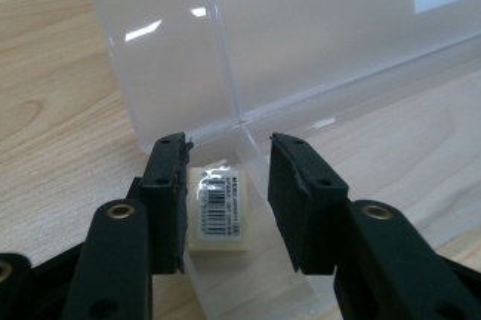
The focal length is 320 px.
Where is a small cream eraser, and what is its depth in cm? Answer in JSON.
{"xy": [216, 233], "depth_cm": 11.9}
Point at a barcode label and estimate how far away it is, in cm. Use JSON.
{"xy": [216, 190], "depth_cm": 11.6}
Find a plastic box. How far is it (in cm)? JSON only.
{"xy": [345, 57], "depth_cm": 14.8}
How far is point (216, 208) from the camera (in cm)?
11.3
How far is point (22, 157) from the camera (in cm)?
14.1
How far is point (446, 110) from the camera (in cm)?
16.6
